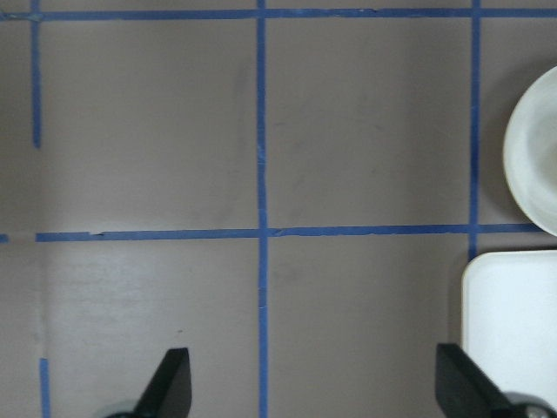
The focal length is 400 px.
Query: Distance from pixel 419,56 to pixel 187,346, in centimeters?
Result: 41.3 centimeters
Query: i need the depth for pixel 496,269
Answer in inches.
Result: 18.3 inches
